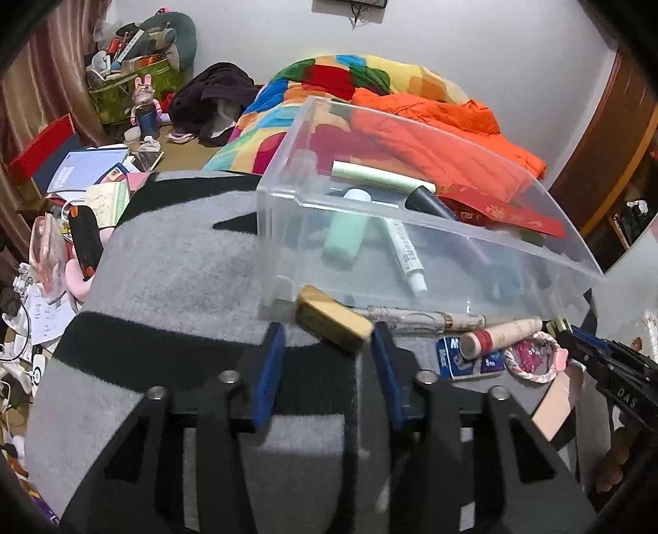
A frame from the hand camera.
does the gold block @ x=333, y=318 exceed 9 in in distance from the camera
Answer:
no
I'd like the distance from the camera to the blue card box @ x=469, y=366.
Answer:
12.4 cm
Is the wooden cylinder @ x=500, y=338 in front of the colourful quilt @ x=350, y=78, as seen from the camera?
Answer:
yes
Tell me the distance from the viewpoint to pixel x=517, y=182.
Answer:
22.1 cm
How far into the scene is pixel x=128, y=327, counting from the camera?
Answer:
10.4 cm
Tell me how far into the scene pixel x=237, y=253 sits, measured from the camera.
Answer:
14.9 cm
